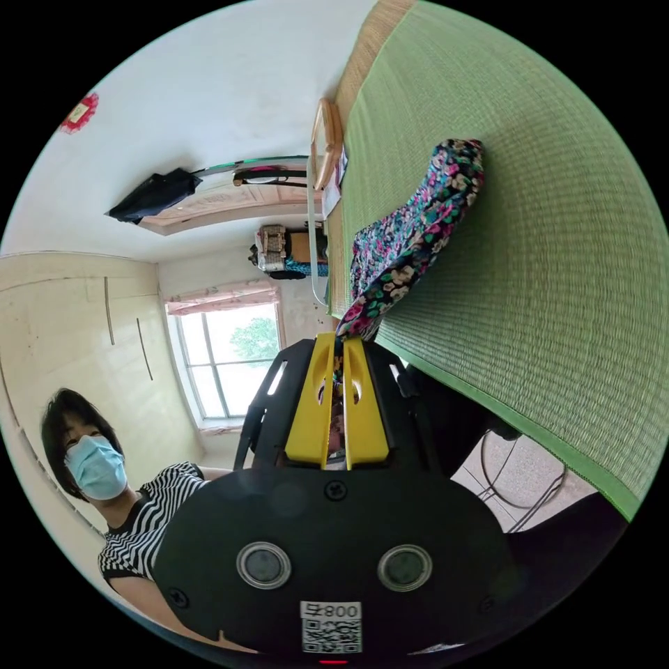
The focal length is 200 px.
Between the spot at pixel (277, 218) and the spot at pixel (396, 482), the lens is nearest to the spot at pixel (396, 482).
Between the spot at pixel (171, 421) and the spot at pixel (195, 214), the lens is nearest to the spot at pixel (195, 214).
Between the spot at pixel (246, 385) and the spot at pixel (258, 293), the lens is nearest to the spot at pixel (258, 293).
